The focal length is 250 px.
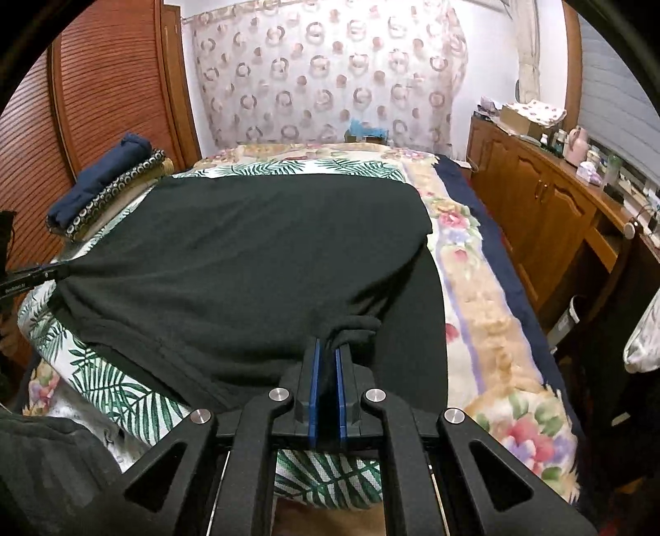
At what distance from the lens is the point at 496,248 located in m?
0.670

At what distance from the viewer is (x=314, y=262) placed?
227 mm

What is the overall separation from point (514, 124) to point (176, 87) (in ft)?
7.065

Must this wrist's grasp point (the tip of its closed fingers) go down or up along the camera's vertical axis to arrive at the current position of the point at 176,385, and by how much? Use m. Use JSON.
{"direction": "down", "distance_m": 0.033}

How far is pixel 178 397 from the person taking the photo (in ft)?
0.482

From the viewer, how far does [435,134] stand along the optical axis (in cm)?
170.7

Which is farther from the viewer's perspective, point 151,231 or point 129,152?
point 129,152

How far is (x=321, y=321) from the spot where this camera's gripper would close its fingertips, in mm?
47

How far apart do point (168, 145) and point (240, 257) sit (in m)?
1.370

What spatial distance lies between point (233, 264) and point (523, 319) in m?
0.621

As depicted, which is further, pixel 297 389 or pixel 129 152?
pixel 129 152

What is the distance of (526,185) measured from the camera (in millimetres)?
1034

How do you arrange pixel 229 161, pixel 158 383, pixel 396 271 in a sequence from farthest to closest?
1. pixel 229 161
2. pixel 396 271
3. pixel 158 383

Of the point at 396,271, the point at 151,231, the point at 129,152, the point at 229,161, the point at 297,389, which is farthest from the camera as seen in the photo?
the point at 229,161

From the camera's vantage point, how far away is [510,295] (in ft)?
1.755

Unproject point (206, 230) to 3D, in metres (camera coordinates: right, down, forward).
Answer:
(-0.143, -0.063, 0.277)

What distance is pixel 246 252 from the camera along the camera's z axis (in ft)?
0.801

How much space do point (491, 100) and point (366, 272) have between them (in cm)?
206.4

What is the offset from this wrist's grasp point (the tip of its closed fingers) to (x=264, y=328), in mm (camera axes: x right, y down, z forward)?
(-45, -5, 44)

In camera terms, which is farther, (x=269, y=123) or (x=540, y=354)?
(x=269, y=123)

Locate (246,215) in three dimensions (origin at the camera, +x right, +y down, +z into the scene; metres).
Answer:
(-0.097, -0.082, 0.291)

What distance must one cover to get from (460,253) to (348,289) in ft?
1.896

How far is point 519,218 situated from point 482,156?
0.701 m

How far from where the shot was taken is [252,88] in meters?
1.624

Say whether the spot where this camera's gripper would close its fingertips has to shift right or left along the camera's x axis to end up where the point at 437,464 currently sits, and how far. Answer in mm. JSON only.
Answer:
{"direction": "right", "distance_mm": 32}

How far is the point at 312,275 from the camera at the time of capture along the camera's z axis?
21.5 centimetres

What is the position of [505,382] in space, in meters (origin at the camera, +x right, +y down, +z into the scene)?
(0.336, 0.188, 0.375)
